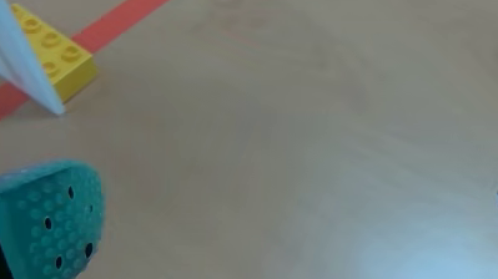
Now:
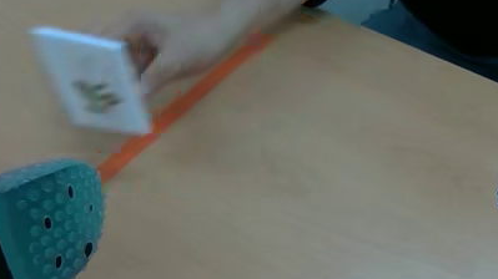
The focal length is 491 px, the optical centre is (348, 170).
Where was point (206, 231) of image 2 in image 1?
[225, 138]
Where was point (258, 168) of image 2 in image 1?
[309, 58]
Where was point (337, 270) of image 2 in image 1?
[399, 221]
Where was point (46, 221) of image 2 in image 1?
on the gripper
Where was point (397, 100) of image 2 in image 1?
out of view
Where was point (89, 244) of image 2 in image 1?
on the gripper
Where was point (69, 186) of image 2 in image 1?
on the gripper
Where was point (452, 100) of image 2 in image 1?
out of view
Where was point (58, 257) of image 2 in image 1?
on the gripper
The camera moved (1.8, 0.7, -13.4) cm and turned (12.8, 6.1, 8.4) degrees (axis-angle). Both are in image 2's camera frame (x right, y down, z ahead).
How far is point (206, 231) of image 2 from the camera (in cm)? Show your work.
In image 1: (225, 138)
Lens distortion: small
With the camera's turn undone = (225, 138) rotated by (-12.8, -6.1, -8.4) degrees = (170, 272)
Parallax in y = 272 − 231 = 41 px
Pixels from centre = 272 − 170 = 102 px
Depth = (focal length × move down − pixels from centre × move ahead) / parallax = (491 × 0.7 − 102 × (-13.4)) / 41 = (343.7 − (-1366.8)) / 41 = 1710.5 / 41 = 41.7 cm
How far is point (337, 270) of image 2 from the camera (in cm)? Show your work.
In image 1: (399, 221)
Lens distortion: small
With the camera's turn undone = (399, 221) rotated by (-12.8, -6.1, -8.4) degrees = (363, 331)
Parallax in y = 331 − 270 = 61 px
Pixels from centre = 331 − 170 = 161 px
Depth = (focal length × move down − pixels from centre × move ahead) / parallax = (491 × 0.7 − 161 × (-13.4)) / 61 = (343.7 − (-2157.4)) / 61 = 2501.1 / 61 = 41.0 cm
